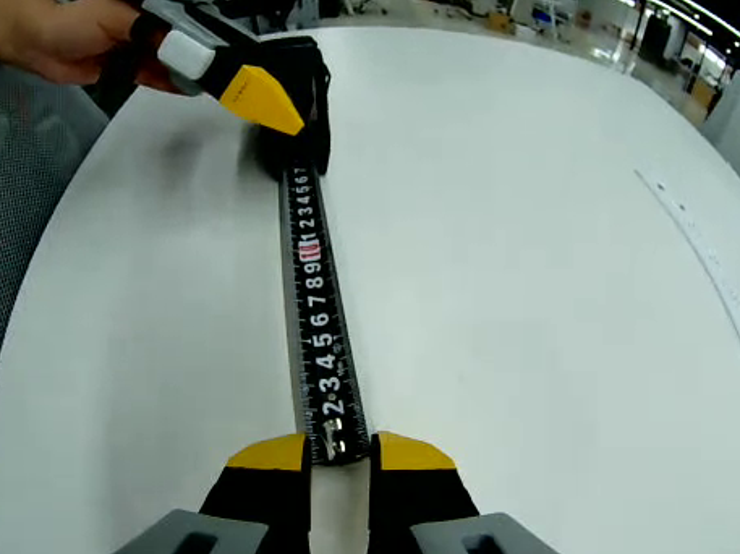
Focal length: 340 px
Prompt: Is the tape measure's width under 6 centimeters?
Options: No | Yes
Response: Yes

